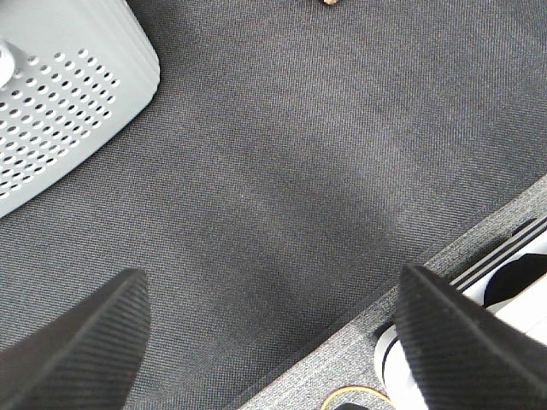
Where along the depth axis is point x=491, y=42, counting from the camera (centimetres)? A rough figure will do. 32 cm.
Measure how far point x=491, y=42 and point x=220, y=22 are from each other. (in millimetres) 213 mm.
